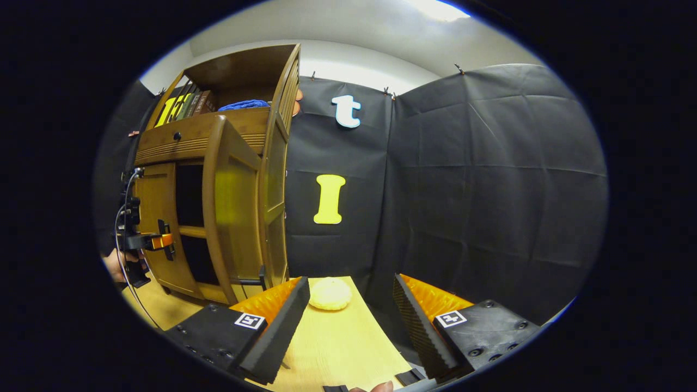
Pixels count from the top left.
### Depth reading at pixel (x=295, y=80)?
0.58m

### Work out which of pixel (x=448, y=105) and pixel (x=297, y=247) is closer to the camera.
Pixel (x=448, y=105)

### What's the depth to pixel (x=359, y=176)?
1.07m

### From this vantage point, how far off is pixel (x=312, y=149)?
0.94m

